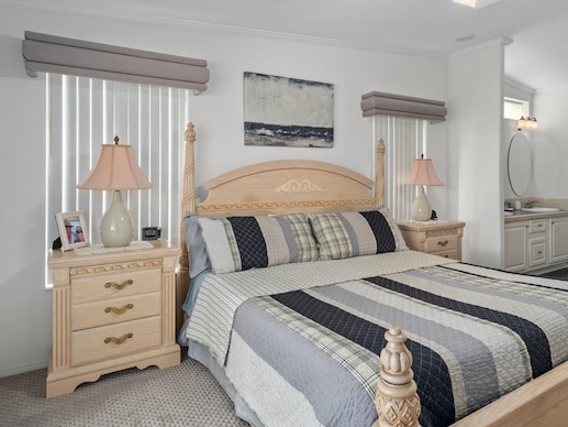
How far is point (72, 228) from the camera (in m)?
2.568
